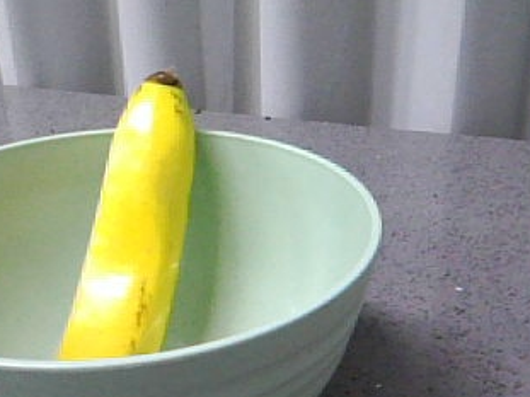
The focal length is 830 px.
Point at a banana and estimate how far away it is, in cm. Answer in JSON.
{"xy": [121, 307], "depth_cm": 33.5}
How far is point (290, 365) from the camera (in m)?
0.257
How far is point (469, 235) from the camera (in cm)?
50.5
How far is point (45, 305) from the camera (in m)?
0.384
